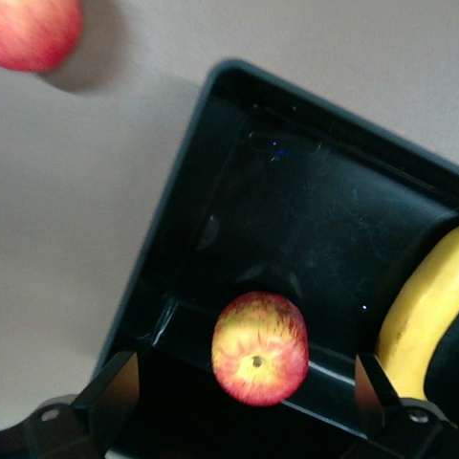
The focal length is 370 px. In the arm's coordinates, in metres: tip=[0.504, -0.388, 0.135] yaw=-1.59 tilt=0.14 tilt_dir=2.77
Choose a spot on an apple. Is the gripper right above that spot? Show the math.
Apple: pixel (259, 341)
Where the gripper would land: (265, 272)
Error right in the picture ~ -0.001 m
Error up in the picture ~ -0.026 m
Picture right, in the arm's axes = (cos(yaw), sin(yaw)) = (cos(-1.59), sin(-1.59)) = (-0.019, -1.000)
Picture up, in the arm's axes = (-sin(yaw), cos(yaw)) = (1.000, -0.019)
Move = error right * picture right + error up * picture up = -0.001 * (-0.019, -1.000) + (-0.026) * (1.000, -0.019) = (-0.026, 0.001) m
Target = tip + move = (0.504, -0.388) + (-0.026, 0.001) = (0.478, -0.387) m
Distance to move = sqrt((-0.026)**2 + 0.001**2) = 0.026 m
Lined up (within 0.02 m)? 0.026 >= 0.02, so no
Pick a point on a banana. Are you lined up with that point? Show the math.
Banana: pixel (456, 267)
Where the gripper would land: (265, 272)
Error right in the picture ~ 0.134 m
Error up in the picture ~ 0.016 m
Picture right, in the arm's axes = (cos(yaw), sin(yaw)) = (cos(-1.59), sin(-1.59)) = (-0.019, -1.000)
Picture up, in the arm's axes = (-sin(yaw), cos(yaw)) = (1.000, -0.019)
Move = error right * picture right + error up * picture up = 0.134 * (-0.019, -1.000) + 0.016 * (1.000, -0.019) = (0.013, -0.134) m
Target = tip + move = (0.504, -0.388) + (0.013, -0.134) = (0.517, -0.522) m
Distance to move = sqrt(0.013**2 + (-0.134)**2) = 0.135 m
Lined up (within 0.02 m)? 0.135 >= 0.02, so no
